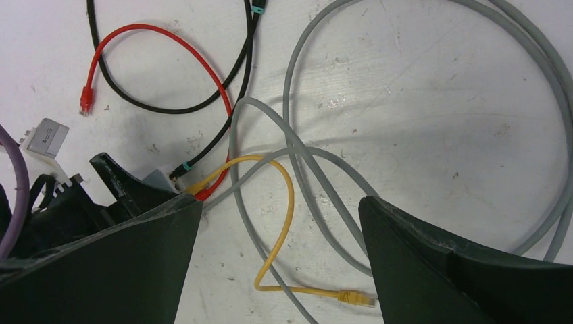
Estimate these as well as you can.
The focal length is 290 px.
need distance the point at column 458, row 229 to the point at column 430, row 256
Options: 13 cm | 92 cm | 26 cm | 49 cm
26 cm
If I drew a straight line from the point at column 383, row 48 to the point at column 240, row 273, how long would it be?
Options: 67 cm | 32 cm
32 cm
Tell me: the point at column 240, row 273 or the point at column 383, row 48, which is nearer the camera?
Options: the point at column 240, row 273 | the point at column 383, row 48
the point at column 383, row 48
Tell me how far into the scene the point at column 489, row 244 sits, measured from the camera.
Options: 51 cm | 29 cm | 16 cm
29 cm
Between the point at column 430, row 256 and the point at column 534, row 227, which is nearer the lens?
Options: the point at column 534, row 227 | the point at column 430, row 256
the point at column 430, row 256
